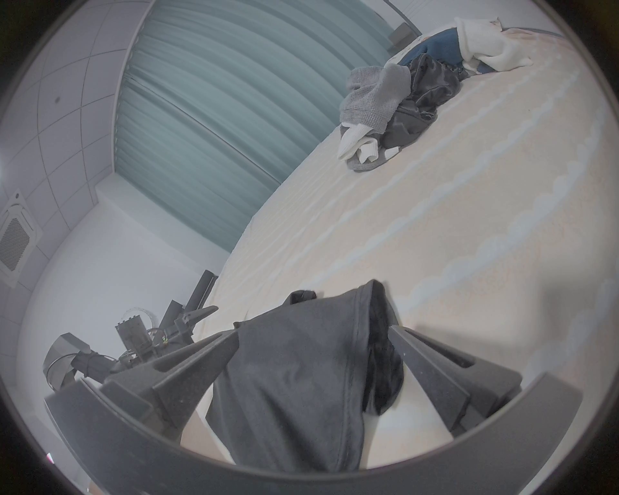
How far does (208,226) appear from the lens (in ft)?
7.42

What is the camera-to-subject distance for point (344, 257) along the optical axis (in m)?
0.20

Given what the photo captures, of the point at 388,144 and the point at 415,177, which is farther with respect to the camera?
the point at 388,144

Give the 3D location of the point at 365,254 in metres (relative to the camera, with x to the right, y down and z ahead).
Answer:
(0.061, 0.007, 0.175)

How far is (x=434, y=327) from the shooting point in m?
0.09

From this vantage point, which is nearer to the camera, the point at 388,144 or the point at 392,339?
the point at 392,339

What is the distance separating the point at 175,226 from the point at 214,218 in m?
0.74

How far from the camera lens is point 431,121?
18.9 centimetres

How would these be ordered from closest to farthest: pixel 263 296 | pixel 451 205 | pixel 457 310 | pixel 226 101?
1. pixel 457 310
2. pixel 451 205
3. pixel 263 296
4. pixel 226 101

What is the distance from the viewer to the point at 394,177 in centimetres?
20.2

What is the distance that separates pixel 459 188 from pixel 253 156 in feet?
5.73

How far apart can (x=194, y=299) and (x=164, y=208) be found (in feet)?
4.93

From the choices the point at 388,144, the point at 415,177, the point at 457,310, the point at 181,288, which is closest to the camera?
the point at 457,310

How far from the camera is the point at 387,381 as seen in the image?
0.08 meters

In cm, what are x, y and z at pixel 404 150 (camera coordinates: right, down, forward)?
(14.8, -15.2, 21.6)

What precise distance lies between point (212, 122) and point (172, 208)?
154.0 centimetres

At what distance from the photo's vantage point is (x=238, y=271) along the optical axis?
659 millimetres

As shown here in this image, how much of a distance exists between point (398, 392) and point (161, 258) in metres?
3.08

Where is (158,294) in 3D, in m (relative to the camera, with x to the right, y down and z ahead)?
(-2.184, 0.670, 1.855)

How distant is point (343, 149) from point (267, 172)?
152.7cm

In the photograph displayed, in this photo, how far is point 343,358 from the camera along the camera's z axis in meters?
0.10

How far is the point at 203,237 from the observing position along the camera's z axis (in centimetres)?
242.3

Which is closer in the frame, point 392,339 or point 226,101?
point 392,339
